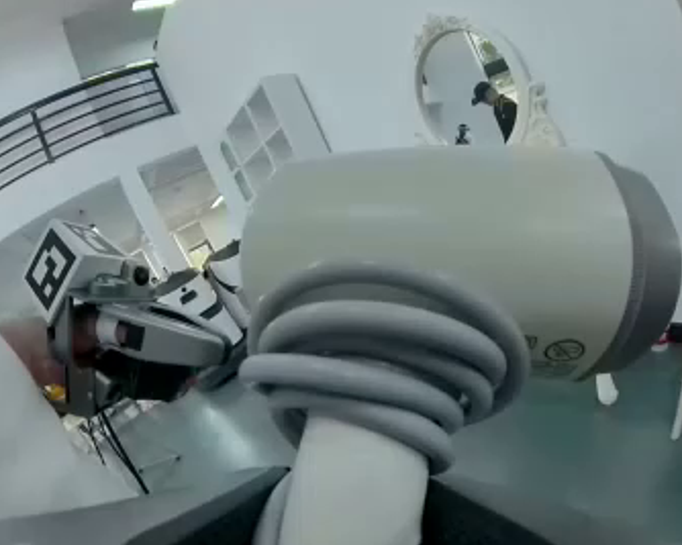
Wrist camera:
Roughly how far is the point at (168, 454) from the point at (525, 266) in the actual scene? (in millimeters) Tell me briefly.
Around 2696 millimetres, point to point.
What's the camera depth reading for the dryer seen at (452, 264)? (in millimeters) Tell me briefly.
81 millimetres or so.
